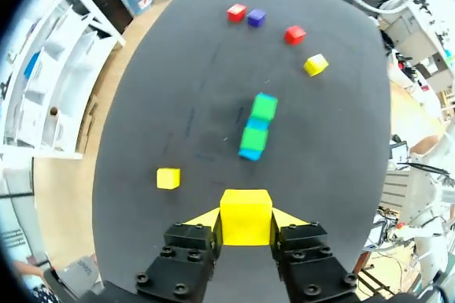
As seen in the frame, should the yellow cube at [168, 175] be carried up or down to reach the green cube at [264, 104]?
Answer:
Up
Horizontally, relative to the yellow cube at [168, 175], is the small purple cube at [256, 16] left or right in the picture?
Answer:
Right
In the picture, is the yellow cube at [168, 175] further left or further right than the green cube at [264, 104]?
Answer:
Left
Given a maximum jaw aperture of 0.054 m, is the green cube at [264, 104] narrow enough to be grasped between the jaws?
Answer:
Yes
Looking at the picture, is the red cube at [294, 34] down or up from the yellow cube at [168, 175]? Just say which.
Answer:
Up
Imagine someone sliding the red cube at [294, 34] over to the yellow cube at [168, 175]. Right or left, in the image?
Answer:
Left
